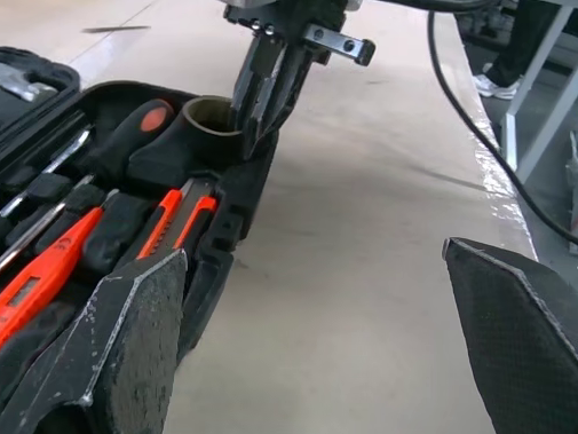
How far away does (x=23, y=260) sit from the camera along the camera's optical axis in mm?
209

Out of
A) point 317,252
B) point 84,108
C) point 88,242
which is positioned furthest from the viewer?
point 84,108

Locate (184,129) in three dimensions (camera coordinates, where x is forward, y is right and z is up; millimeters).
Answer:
(279, -63, 53)

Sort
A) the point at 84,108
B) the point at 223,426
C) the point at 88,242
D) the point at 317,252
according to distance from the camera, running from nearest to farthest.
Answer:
the point at 223,426, the point at 88,242, the point at 317,252, the point at 84,108

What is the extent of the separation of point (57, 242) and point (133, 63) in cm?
25.4

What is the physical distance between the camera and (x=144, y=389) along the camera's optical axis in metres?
0.071

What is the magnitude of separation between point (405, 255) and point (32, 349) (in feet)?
0.640

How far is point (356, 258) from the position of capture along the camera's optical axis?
0.259m

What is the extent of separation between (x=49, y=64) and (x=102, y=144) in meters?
0.095

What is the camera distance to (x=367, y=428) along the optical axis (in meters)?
0.182

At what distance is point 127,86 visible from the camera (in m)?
0.321

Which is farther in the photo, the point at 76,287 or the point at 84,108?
the point at 84,108

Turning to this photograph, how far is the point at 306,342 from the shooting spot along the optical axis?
21.0 cm

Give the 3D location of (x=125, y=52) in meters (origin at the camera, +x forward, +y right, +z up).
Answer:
(0.428, -0.153, 0.154)

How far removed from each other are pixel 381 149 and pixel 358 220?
9.4 cm

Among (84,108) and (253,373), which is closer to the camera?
(253,373)

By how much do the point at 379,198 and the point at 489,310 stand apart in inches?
8.98

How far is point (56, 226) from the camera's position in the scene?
22.2cm

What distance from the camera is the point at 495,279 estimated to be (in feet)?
0.265

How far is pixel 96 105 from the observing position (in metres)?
0.317

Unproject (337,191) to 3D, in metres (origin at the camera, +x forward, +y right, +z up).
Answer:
(0.306, 0.032, 0.017)

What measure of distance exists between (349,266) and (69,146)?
0.614 feet

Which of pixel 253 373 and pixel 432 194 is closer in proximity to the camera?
pixel 253 373
